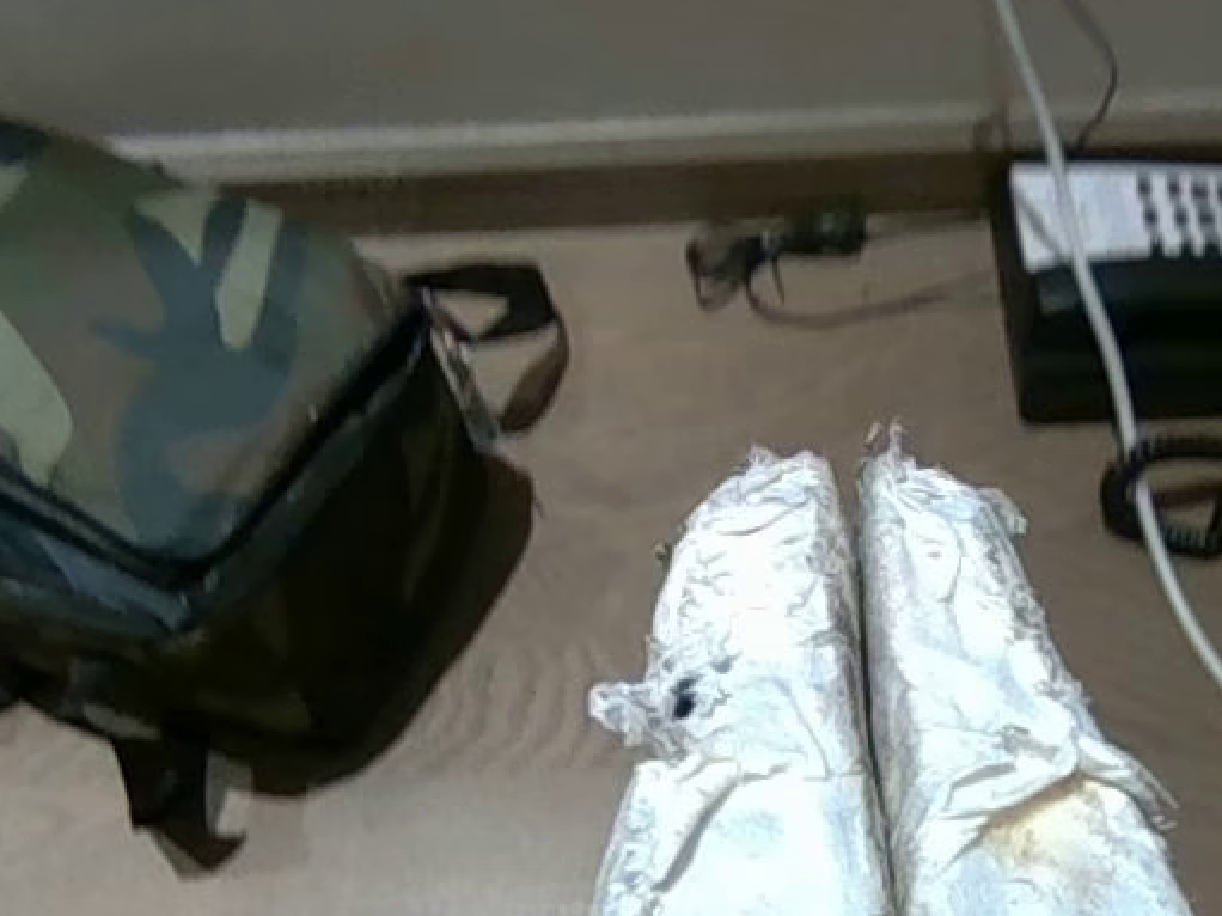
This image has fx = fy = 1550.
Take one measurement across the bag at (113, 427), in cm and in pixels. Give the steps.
Actual span ≈ 28.6 cm
Endpoints: (34, 703), (183, 184)
Apparent span = √((183 - 34)² + (703 - 184)²) = 540 px
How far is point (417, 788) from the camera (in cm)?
78.1
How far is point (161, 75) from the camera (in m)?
0.86
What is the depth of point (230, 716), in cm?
73.9
